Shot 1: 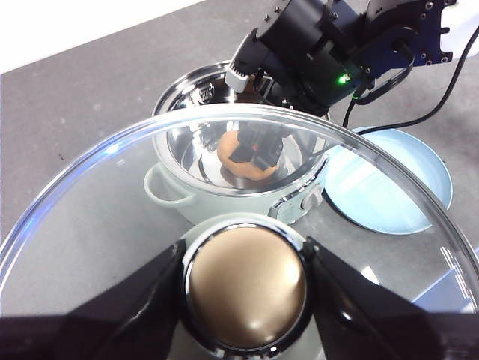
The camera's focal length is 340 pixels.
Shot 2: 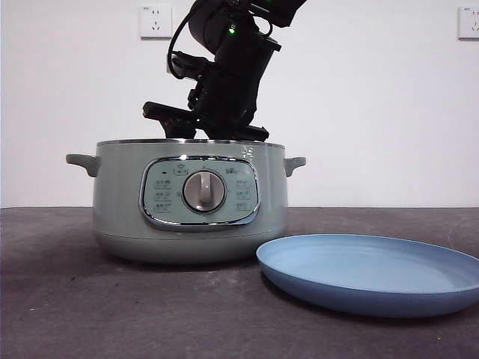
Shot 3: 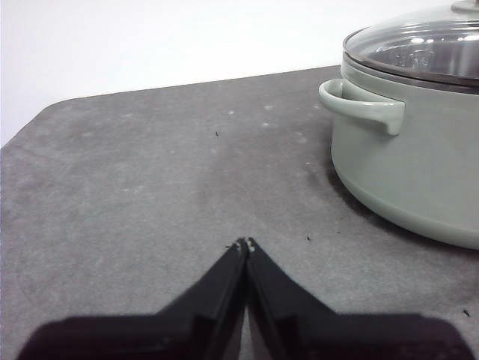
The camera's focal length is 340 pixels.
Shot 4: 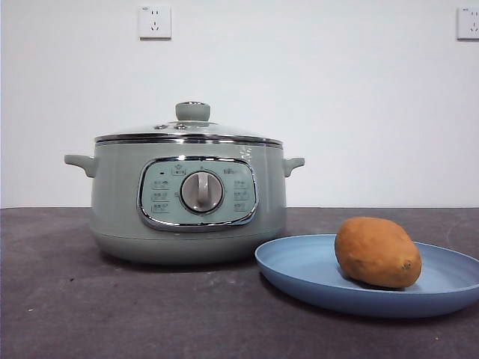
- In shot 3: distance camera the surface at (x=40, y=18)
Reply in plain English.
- 64.4 cm.
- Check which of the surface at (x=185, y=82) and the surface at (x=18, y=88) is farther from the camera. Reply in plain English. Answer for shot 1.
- The surface at (x=18, y=88) is the farther one.
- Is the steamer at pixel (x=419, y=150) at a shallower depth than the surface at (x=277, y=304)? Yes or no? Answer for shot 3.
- No
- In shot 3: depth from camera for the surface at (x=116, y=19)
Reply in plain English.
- The depth is 66.7 cm.
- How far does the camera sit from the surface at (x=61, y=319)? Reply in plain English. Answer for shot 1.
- Roughly 5.6 cm from the viewpoint.
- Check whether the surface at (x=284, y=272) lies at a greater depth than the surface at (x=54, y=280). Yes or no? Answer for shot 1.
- No
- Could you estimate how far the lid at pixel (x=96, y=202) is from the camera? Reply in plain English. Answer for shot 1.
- It's 55.2 cm away.
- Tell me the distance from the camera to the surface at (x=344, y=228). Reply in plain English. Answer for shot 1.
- About 51.3 cm from the camera.
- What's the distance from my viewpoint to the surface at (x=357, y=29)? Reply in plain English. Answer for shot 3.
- Somewhere near 75.3 cm.
